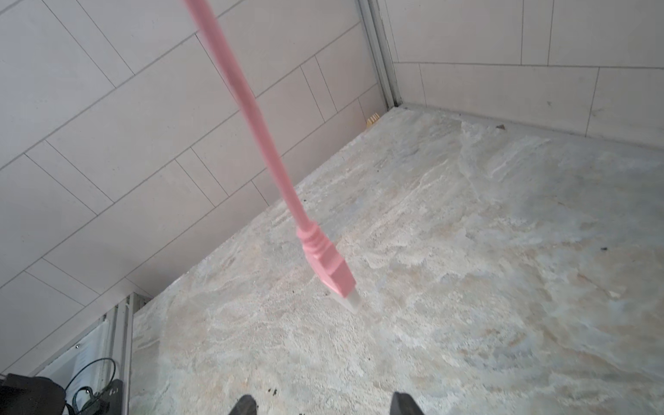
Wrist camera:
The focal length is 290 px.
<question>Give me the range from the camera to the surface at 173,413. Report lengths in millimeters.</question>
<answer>357 mm</answer>
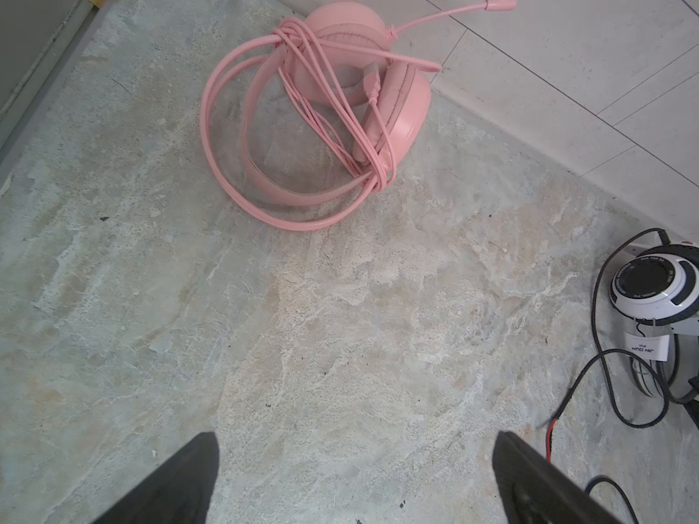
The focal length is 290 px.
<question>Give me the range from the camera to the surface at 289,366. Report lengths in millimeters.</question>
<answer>276 mm</answer>
